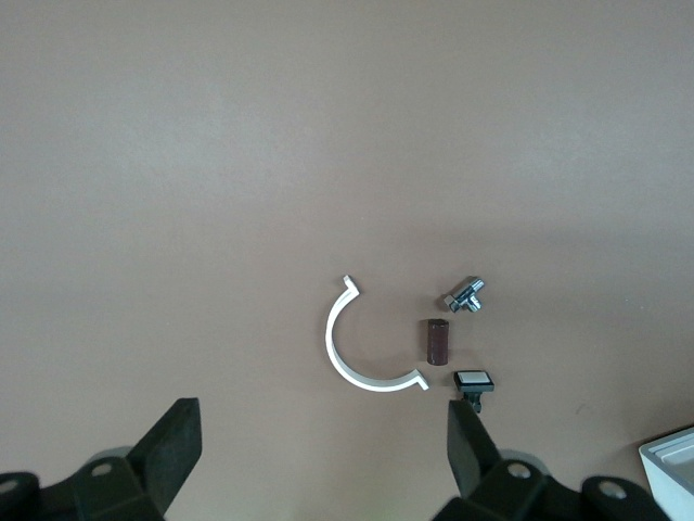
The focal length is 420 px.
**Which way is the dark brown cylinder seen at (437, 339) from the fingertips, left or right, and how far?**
It's 131 millimeters right.

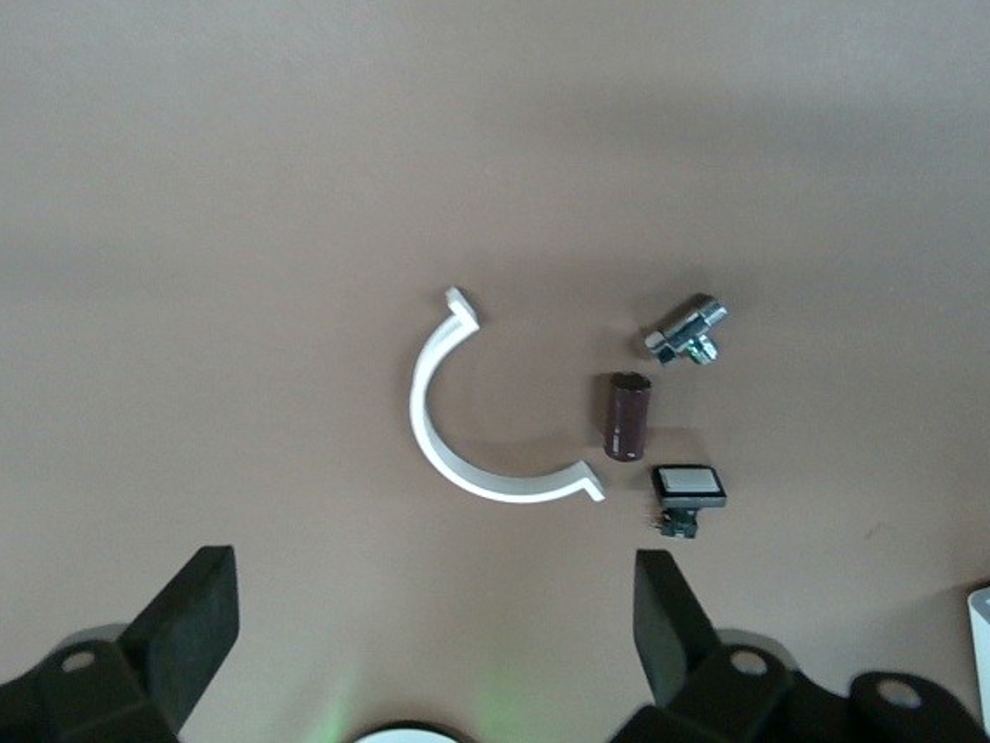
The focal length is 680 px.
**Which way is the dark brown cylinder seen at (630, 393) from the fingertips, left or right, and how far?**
It's 118 millimeters right.

